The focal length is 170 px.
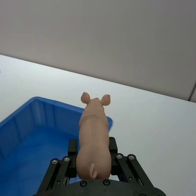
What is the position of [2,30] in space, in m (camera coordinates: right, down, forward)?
(-0.367, -0.263, 0.639)

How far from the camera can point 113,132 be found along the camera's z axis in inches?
15.14

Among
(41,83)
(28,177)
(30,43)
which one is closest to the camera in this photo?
(28,177)

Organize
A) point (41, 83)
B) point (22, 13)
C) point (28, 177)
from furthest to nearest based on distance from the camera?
point (22, 13) → point (41, 83) → point (28, 177)

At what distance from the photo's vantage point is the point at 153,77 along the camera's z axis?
51.8 centimetres

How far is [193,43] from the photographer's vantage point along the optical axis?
435mm

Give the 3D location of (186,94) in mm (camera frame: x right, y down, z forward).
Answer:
(251, -10, 503)

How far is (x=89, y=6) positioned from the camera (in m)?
0.487

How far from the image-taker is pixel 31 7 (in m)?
0.548

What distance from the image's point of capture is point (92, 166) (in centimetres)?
13.1

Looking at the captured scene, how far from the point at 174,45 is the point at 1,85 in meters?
0.507

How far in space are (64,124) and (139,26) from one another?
1.059 ft

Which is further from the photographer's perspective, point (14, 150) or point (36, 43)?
point (36, 43)

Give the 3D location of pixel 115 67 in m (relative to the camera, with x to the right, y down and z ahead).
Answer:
(0.056, -0.095, 0.549)

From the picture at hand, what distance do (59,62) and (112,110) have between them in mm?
295

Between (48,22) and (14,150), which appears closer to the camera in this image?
(14,150)

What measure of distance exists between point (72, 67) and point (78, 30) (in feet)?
0.434

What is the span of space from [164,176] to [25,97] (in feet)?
1.276

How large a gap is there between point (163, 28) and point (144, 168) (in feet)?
1.112

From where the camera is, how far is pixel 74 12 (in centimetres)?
50.9

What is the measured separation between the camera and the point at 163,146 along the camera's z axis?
36.1 centimetres

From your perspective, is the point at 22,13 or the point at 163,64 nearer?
the point at 163,64

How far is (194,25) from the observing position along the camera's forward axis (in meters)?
0.416
